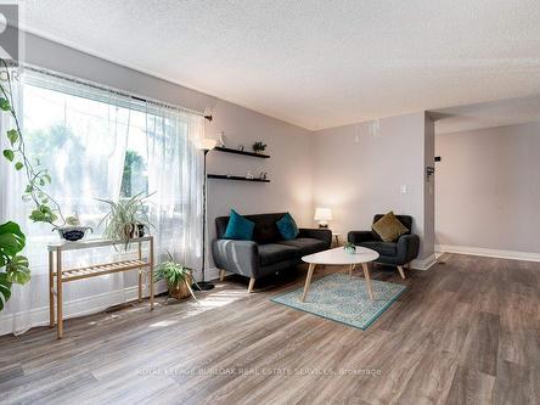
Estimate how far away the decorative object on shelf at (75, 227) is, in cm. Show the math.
Endpoints: (60, 238), (79, 220)
True size ≈ 22.8 cm
Apparent size = √((79 - 60)² + (238 - 220)²) = 26 px
Focal length ≈ 270 px
Distance = focal length × true size / apparent size = 270 × 22.8 / 26 = 236.8 cm
